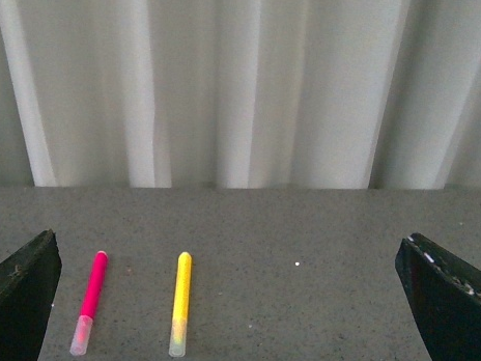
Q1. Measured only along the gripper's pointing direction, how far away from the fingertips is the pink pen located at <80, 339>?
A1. 18.2 cm forward.

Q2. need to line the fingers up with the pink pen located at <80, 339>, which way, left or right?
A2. Left, that's it.

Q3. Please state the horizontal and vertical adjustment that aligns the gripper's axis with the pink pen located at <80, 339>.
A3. Go 11.5 cm left and 29.3 cm down.

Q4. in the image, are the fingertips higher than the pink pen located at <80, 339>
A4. Yes.

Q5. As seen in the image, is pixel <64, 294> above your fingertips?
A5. No.

